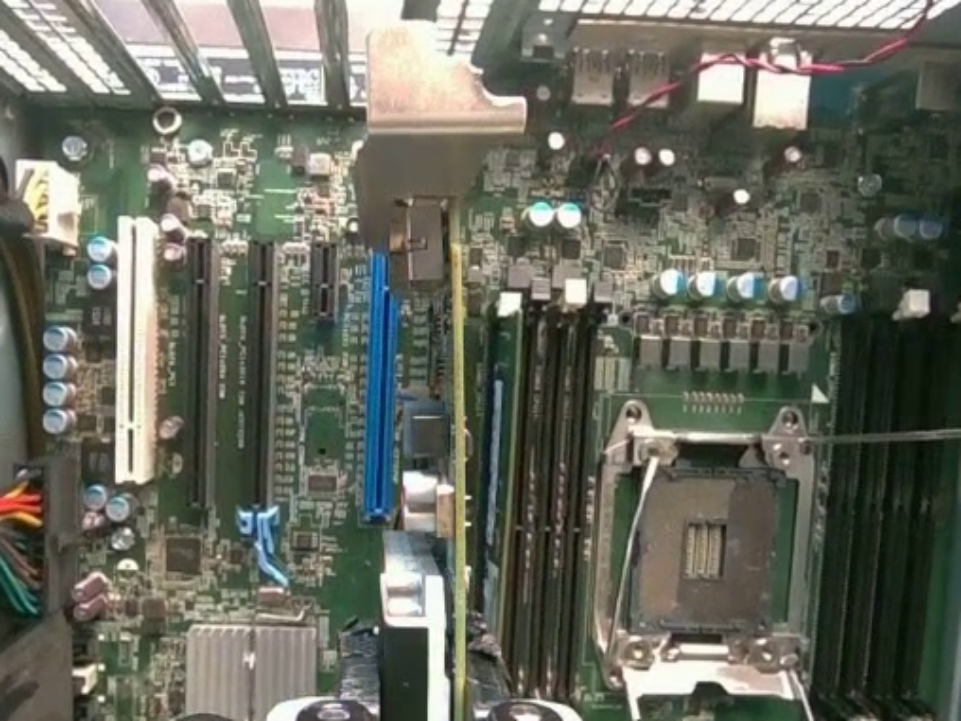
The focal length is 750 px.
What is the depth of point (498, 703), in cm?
11.9
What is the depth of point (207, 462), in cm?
25.0
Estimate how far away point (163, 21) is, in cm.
18.5
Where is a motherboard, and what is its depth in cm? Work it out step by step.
Position in the image: (714, 307)
Edge pixels: (82, 453), (958, 453)
Size in the image = 958 - 82 = 876 px
True size ≈ 30.8 cm
Depth = focal length * true size / size in the image = 750 * 30.8 / 876 = 26.4 cm
